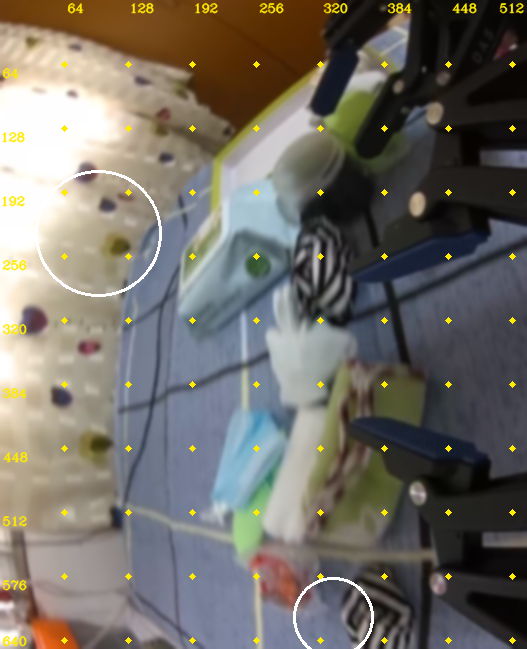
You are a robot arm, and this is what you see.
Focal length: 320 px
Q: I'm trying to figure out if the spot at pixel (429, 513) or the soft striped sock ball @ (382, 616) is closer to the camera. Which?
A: The spot at pixel (429, 513) is closer to the camera.
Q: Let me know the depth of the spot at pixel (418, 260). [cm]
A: It's 8.8 cm away.
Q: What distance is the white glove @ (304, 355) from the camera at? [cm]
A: It's roughly 19.5 cm from the lens.
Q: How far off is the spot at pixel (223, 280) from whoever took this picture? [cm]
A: Somewhere near 29.2 cm.
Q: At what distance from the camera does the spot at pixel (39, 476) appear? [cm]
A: I'd say 38.6 cm.
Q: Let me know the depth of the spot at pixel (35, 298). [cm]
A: It's about 51.9 cm away.
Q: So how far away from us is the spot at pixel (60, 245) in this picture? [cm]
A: Depth: 59.4 cm.
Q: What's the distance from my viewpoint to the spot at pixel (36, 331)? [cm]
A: Looks like 52.9 cm.
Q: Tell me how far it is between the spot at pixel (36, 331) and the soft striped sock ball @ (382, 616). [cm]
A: approx 68.6 cm
